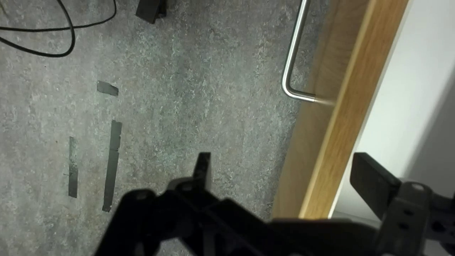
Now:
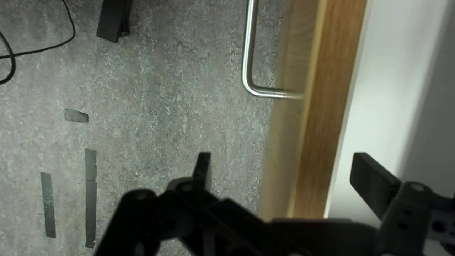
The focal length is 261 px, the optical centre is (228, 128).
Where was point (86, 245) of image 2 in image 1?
[103, 209]
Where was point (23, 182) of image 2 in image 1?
[53, 143]
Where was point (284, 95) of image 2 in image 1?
[315, 99]
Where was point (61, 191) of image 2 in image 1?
[86, 156]
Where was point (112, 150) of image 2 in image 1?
[136, 125]
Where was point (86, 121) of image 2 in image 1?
[116, 94]
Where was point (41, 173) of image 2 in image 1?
[70, 137]
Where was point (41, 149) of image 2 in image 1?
[72, 115]
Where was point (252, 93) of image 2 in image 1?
[288, 94]
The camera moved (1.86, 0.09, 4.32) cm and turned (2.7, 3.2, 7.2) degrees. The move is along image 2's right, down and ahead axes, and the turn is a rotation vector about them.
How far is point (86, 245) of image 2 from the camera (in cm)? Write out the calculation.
Match in image 1: (103, 209)
Lens distortion: small
Corrected for the turn = (103, 209) rotated by (-2.7, -3.2, -7.2) degrees = (95, 242)
Disparity in x = 95 − 86 = 9 px, too small to triangulate
Depth ≈ 122.8 cm
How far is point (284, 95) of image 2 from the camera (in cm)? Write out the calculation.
Match in image 1: (315, 99)
Lens distortion: small
Corrected for the turn = (315, 99) rotated by (-2.7, -3.2, -7.2) degrees = (295, 102)
Disparity in x = 295 − 284 = 11 px
Pixels from centre = 295 − 228 = 67 px
Depth = (focal length × move right − pixels from centre × move ahead) / disparity = (261 × 1.86 − 67 × 4.32) / 11 = (485.46 − 289.44) / 11 = 196.02 / 11 = 17.8 cm
